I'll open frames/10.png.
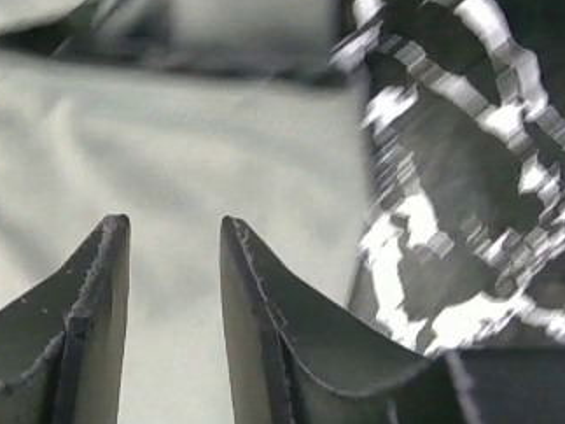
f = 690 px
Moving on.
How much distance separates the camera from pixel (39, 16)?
Somewhere near 22.1 centimeters.
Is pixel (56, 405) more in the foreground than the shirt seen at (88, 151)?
Yes.
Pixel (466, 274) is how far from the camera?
Roughly 23.8 centimeters.
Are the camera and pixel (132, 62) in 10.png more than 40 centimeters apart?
No.
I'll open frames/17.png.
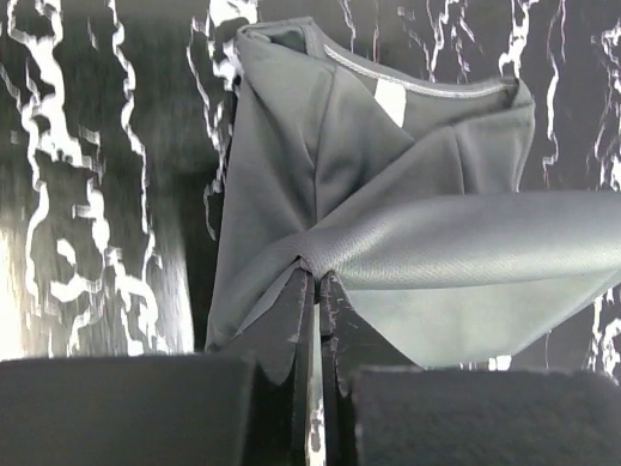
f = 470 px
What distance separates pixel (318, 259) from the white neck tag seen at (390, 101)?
About 18.7 centimeters apart.
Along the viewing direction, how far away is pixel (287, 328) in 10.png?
8.8 centimeters, roughly.
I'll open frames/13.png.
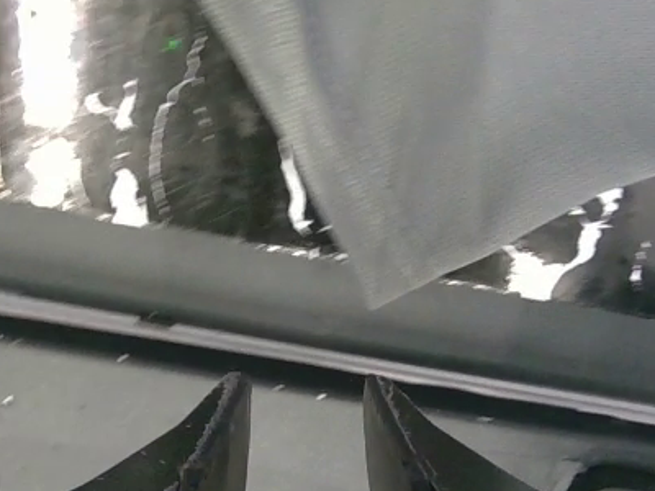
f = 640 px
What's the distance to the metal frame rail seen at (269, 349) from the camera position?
About 18.4 centimeters.
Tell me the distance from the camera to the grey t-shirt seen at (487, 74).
It's 14.2 centimeters away.
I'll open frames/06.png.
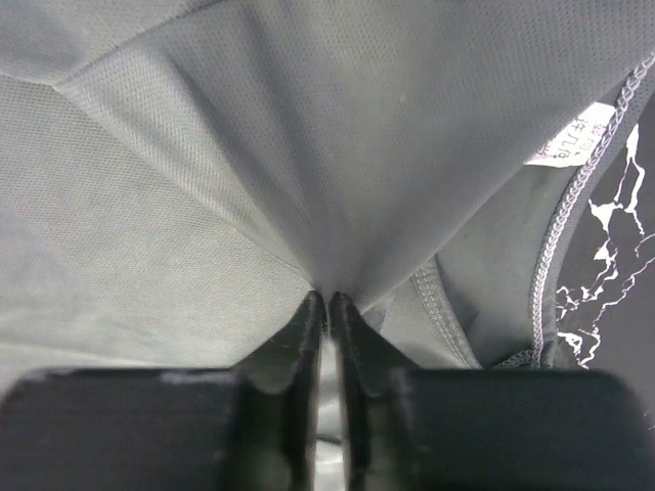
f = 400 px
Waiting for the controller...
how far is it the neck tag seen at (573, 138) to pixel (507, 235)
Somewhere around 4.2 centimeters.
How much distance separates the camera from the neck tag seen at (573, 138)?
Roughly 13.7 centimeters.
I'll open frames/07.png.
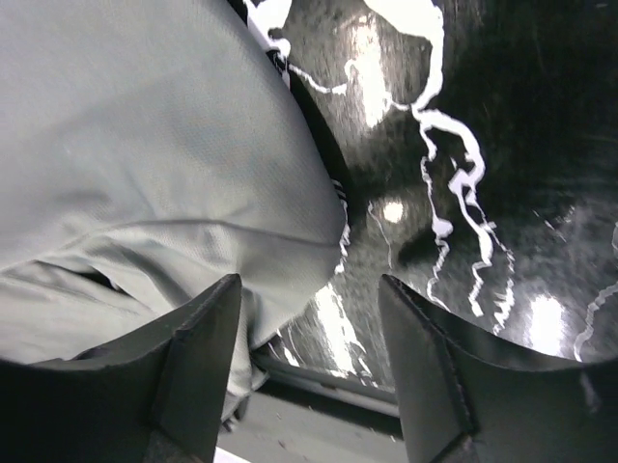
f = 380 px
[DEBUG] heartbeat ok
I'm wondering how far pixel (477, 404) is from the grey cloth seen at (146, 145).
The distance is about 15.0 centimeters.
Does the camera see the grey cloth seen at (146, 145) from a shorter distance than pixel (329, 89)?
No.
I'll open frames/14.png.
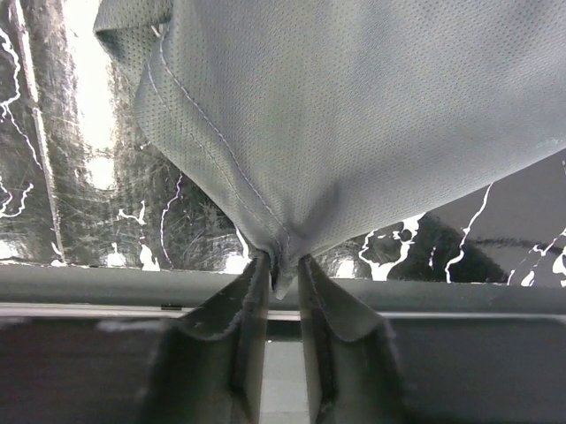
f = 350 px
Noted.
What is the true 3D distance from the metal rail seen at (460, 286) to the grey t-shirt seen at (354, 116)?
Just about 12.8 centimeters.
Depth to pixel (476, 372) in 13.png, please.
Maybe 19.5 centimeters.
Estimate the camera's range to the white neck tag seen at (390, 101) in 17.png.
Maybe 30.0 centimeters.
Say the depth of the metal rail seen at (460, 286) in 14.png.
That's 19.3 centimeters.
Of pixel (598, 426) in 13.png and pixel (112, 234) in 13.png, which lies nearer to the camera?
Should be pixel (112, 234) in 13.png.
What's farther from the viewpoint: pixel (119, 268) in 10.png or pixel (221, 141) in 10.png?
Farther: pixel (221, 141) in 10.png
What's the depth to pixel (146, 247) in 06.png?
The camera is 18.5 centimeters from pixel (146, 247) in 06.png.
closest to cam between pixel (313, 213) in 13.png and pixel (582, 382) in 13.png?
Pixel (313, 213) in 13.png, it seems.
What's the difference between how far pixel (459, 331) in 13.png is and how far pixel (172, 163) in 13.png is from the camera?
3.0 centimeters more distance.
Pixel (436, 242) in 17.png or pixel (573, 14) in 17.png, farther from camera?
Pixel (573, 14) in 17.png is the more distant one.
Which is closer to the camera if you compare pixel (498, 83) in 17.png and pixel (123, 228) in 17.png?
Pixel (123, 228) in 17.png sits closer.
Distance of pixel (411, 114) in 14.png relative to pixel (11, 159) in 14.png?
It's about 13.9 centimeters.
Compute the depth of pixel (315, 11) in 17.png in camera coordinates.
Somewhere near 28.6 centimeters.
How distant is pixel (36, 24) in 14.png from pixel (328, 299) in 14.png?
11.4 centimeters or so.
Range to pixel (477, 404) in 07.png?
The camera is 6.2 centimeters from pixel (477, 404) in 07.png.
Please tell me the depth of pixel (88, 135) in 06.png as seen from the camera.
It's roughly 15.8 centimeters from the lens.
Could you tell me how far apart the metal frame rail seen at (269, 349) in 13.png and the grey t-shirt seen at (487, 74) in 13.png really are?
Somewhere around 9.3 centimeters.
